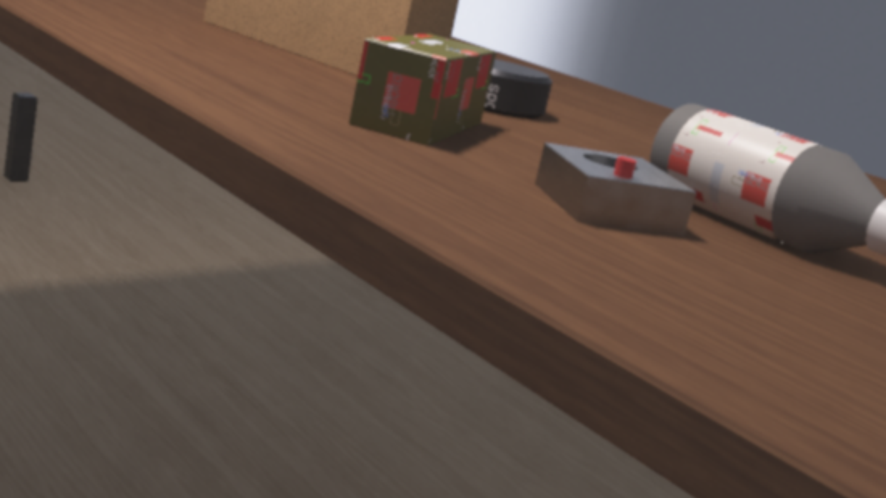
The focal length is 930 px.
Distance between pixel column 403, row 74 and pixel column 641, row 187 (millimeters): 172 millimeters
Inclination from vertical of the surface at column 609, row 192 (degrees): 0°
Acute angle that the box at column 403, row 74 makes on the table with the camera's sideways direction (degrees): 72°
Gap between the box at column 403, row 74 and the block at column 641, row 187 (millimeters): 76 millimeters
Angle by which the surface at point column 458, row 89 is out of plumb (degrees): 0°
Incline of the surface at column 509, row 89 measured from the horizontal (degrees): 90°
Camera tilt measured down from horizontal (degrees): 18°
